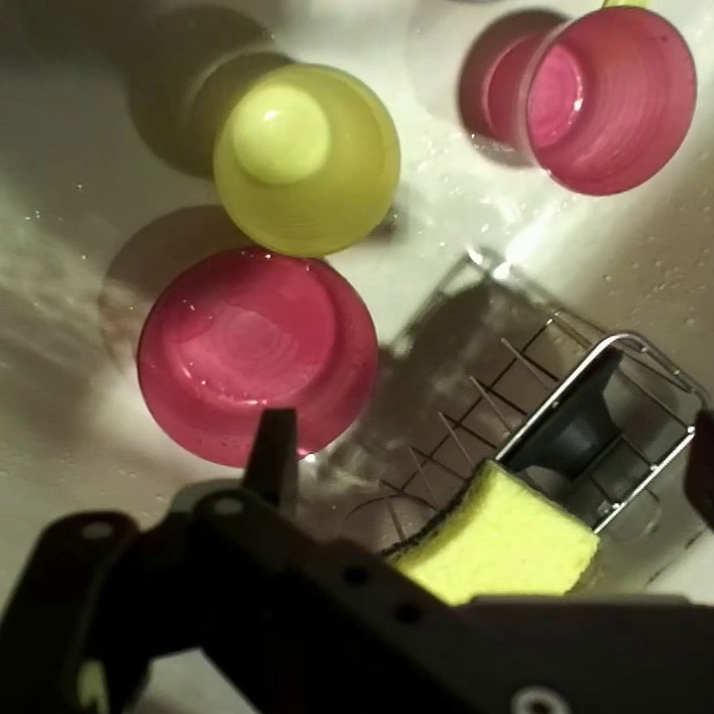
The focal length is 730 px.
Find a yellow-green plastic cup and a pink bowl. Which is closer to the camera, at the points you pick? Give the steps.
Yellow-green plastic cup: at (308, 137), depth ≈ 36.2 cm
Pink bowl: at (260, 335), depth ≈ 40.0 cm
Compare the depths: 36.2 < 40.0
Closer to the camera: yellow-green plastic cup
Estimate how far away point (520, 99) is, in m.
0.313
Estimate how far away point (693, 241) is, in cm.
37.0
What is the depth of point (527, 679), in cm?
7.2
